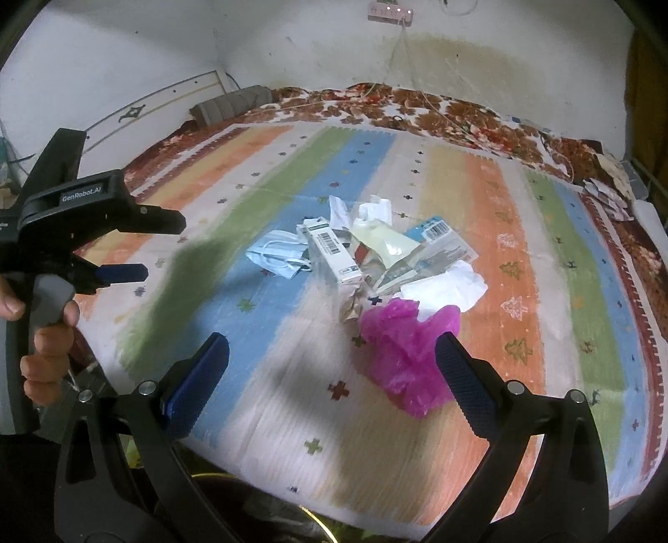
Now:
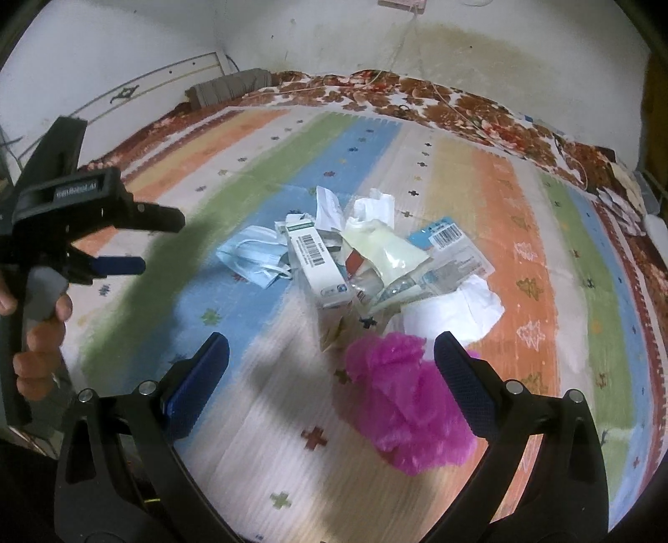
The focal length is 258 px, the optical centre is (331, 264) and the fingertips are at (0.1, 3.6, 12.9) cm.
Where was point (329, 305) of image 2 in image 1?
[346, 281]
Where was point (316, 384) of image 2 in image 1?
[337, 349]
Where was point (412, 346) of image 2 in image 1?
[409, 307]
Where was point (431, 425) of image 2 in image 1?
[432, 371]
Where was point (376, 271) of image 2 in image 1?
[379, 258]
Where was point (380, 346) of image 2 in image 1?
[386, 307]
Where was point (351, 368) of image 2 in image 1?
[364, 331]
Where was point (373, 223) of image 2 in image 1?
[374, 222]
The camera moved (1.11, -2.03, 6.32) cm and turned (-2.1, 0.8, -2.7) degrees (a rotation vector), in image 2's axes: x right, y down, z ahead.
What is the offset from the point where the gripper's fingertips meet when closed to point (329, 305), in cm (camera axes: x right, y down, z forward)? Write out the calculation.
Match in image 1: (346, 281)
Lens distortion: small
Corrected for the turn = (346, 281) rotated by (2.1, -0.8, 2.7) degrees = (342, 272)
Shift in y = 272 - 305 = -33 px
Pixels from centre = 272 - 264 = 8 px
Depth = (focal length * move down - pixels from centre * move ahead) / shift = (258 * (-2.03) - 8 * 6.32) / (-33) = (-523.74 - 50.56) / (-33) = -574.3 / (-33) = 17.4 cm
Right of the camera = (x - centre x) * depth / focal length = (329 - 331) * 17.4 / 258 = -0.1 cm
Down from the camera = (y - centre y) * depth / focal length = (305 - 264) * 17.4 / 258 = 2.8 cm
Offset = (right, down, depth) - fingertips = (-0.1, 2.8, 17.4) - (0.1, 3.6, 12.9) = (-0.2, -0.8, 4.5) cm
Would closing now pinch that exact spot? no
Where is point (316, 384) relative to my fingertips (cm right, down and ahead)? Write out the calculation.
Match in image 1: (337, 349)
Lens distortion: too large to triangulate
Estimated depth ≈ 19.2 cm
Right of the camera ≈ -1.2 cm
Down from the camera ≈ 9.7 cm
Offset = (right, down, depth) - fingertips = (-1.2, 9.7, 19.2) - (0.1, 3.6, 12.9) = (-1.3, 6.1, 6.3) cm
Would closing now pinch that exact spot? no
